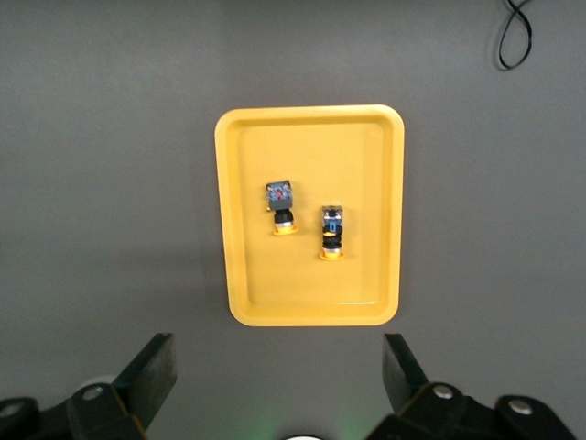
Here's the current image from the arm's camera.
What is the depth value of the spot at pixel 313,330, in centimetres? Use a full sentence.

Along the camera's viewing axis, the spot at pixel 313,330 is 59.9 centimetres out.

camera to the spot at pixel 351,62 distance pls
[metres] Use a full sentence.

The estimated depth of the spot at pixel 351,62 from the camera is 0.500 metres.

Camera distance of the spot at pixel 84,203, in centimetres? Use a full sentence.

From the lens, the spot at pixel 84,203 is about 56.7 centimetres away.

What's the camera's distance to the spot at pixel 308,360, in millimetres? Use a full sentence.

Measured from the camera, the spot at pixel 308,360 is 613 millimetres away.

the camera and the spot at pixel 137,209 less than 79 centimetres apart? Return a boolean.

true

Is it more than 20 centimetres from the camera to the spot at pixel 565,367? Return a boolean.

true

